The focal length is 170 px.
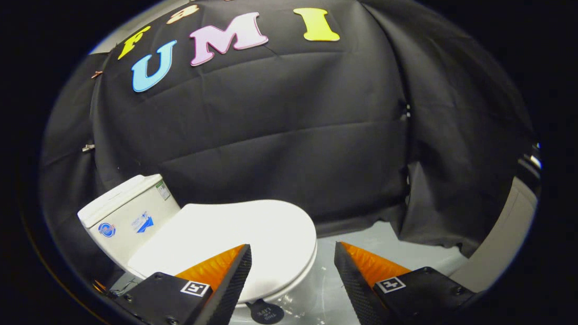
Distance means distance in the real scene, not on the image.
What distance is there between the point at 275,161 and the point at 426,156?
727 mm

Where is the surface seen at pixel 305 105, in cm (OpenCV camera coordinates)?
(6.6, -26.8, 65.2)

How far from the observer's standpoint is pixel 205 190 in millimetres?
747

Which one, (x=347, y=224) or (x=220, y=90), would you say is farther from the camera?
(x=347, y=224)

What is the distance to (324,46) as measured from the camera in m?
0.552

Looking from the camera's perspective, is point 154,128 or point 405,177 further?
point 405,177

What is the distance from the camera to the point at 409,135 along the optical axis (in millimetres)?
701

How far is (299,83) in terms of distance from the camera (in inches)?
24.27

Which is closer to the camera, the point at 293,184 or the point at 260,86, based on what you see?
the point at 260,86

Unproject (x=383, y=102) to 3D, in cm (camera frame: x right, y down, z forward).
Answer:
(43.5, -33.2, 65.3)

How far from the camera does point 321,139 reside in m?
0.708

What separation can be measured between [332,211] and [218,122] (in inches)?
29.95

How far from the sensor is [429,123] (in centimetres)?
53.8

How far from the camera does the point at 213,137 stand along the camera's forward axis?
0.666m

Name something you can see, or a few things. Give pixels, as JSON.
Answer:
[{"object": "small dark round tag", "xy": [266, 312]}, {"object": "glossy grey floor", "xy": [320, 295]}]

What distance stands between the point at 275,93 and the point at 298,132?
0.697ft

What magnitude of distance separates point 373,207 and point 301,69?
944 millimetres

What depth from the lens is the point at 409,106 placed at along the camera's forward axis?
0.629m
